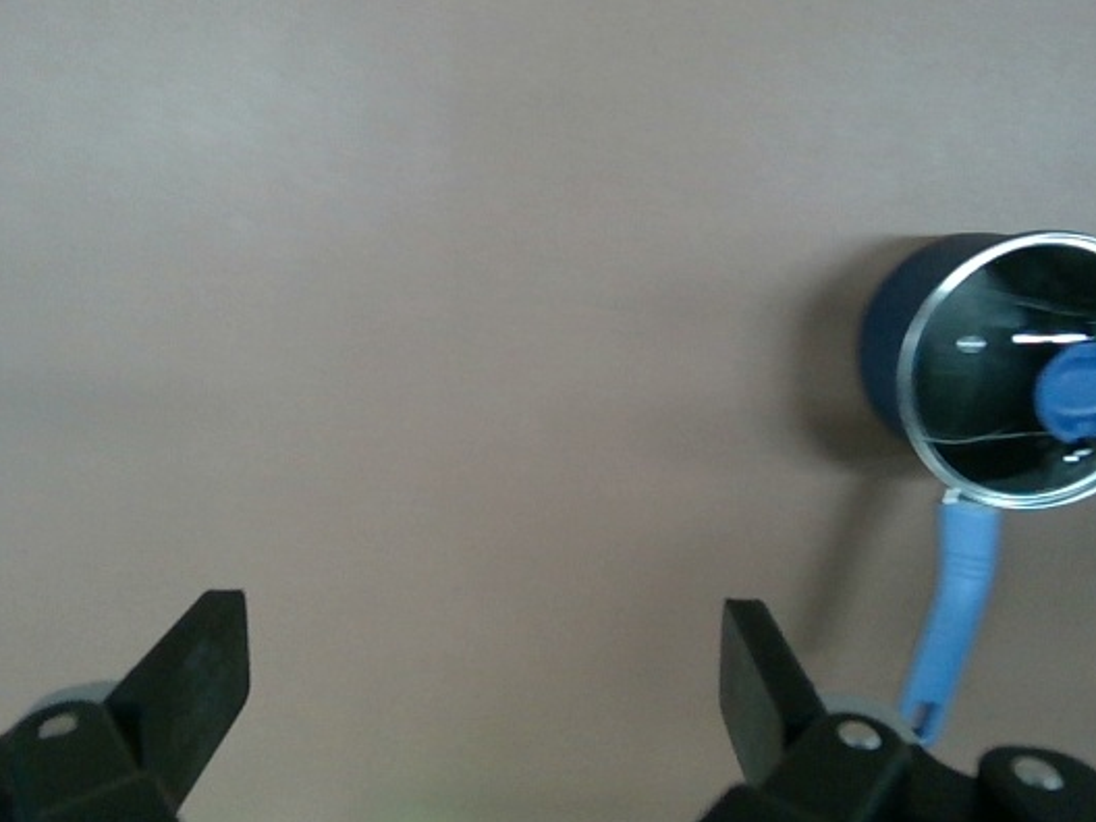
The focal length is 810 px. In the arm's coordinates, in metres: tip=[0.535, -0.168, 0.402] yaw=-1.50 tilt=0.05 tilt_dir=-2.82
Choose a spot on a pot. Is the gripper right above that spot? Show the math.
Pot: pixel (887, 341)
Spot straight below the gripper: (513, 348)
Error right in the image ≈ 0.239 m
Error up in the image ≈ 0.007 m
Image right, in the arm's axes = (cos(yaw), sin(yaw)) = (cos(-1.50), sin(-1.50)) = (0.071, -0.997)
Image up, in the arm's axes = (-sin(yaw), cos(yaw)) = (0.997, 0.071)
Move = error right × image right + error up × image up = 0.239 × (0.071, -0.997) + 0.007 × (0.997, 0.071) = (0.024, -0.238) m
Target = tip + move = (0.535, -0.168) + (0.024, -0.238) = (0.559, -0.406) m
Length of the move = √(0.024² + (-0.238)²) = 0.239 m
Lined up (within 0.02 m)? 0.239 ≥ 0.02, so no
